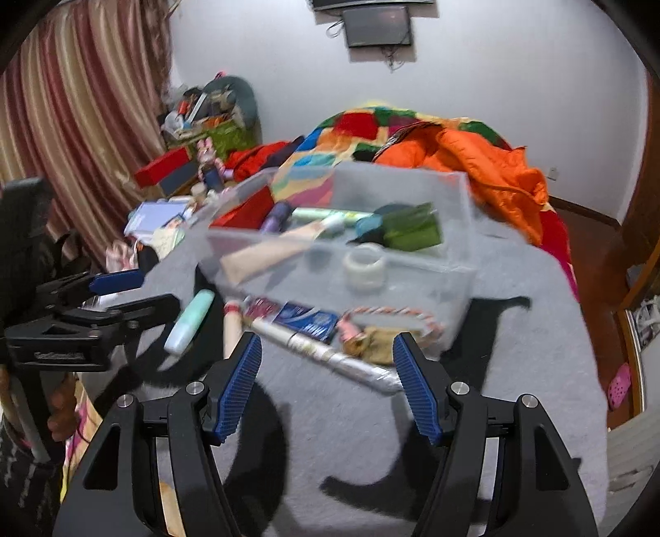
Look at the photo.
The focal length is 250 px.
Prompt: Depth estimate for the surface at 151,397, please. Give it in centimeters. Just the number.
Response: 15.6

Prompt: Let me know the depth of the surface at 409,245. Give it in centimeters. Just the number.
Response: 23.2

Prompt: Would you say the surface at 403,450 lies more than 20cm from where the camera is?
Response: No.

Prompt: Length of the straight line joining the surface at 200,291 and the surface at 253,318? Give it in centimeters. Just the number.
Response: 7.0

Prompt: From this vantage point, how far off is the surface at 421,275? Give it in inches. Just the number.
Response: 5.5

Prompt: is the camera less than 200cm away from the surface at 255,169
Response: Yes.

